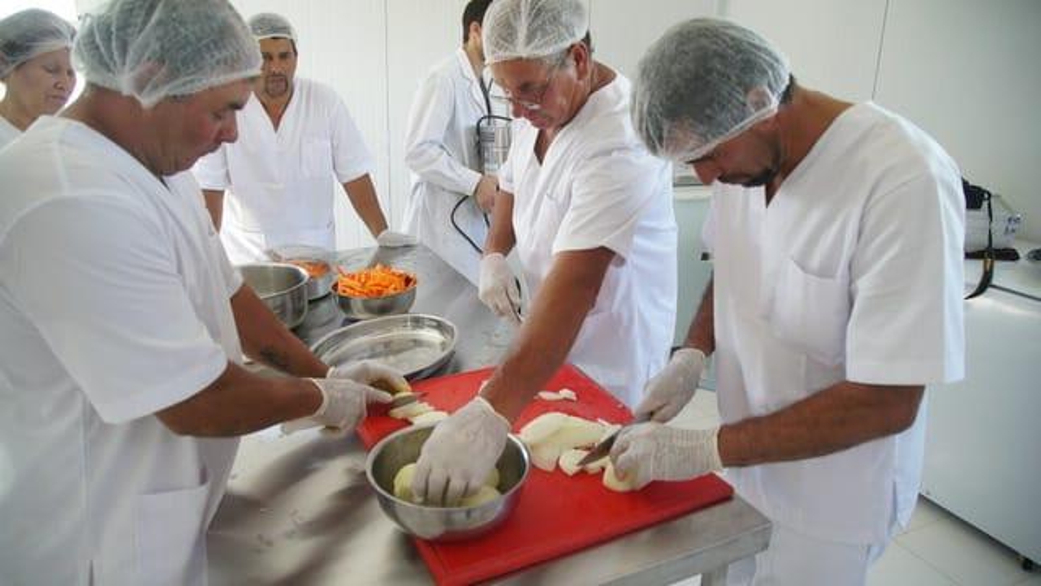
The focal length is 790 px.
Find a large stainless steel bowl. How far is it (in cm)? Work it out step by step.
Position in the image: (441, 515)
Edge pixels: (368, 477), (516, 502)
Apparent span = √((516 − 368)² + (502 − 477)²) = 150 px
Actual span ≈ 21.7 cm
Distance = focal length × actual span / apparent span = 790 × 21.7 / 150 = 114.3 cm
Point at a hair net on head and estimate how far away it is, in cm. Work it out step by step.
Position in the image: (705, 87)
Edge pixels: (635, 126), (773, 48)
Apparent span = √((773 − 635)² + (126 − 48)²) = 159 px
Actual span ≈ 24.8 cm
Distance = focal length × actual span / apparent span = 790 × 24.8 / 159 = 123.2 cm
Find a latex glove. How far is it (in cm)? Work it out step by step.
Position in the image: (664, 453)
Edge pixels: (610, 456), (718, 451)
Apparent span = √((718 − 610)² + (456 − 451)²) = 108 px
Actual span ≈ 17.2 cm
Distance = focal length × actual span / apparent span = 790 × 17.2 / 108 = 125.8 cm
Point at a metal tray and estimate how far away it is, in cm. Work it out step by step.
Position in the image: (392, 344)
Edge pixels: (311, 347), (454, 342)
Apparent span = √((454 − 311)² + (347 − 342)²) = 143 px
Actual span ≈ 33.9 cm
Distance = focal length × actual span / apparent span = 790 × 33.9 / 143 = 187.3 cm
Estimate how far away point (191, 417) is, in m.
1.103
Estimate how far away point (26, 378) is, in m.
1.072
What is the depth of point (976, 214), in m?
2.499
